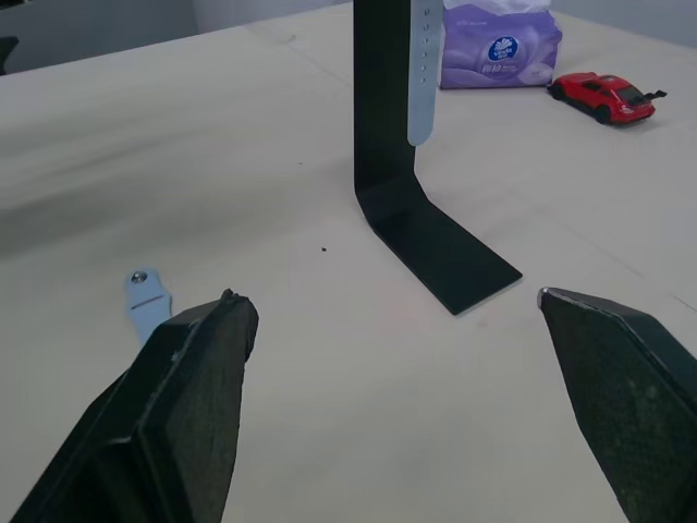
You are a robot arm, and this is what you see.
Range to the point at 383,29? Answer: 23.3 centimeters
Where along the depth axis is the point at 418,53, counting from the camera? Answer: 25.1 centimeters
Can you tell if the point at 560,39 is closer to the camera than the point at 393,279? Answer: no
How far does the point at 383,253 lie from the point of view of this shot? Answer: 28.7 centimeters
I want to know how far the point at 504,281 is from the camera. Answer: 26.1 centimeters
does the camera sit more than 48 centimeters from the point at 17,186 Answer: no
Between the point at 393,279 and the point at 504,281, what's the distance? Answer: 6.8 centimeters
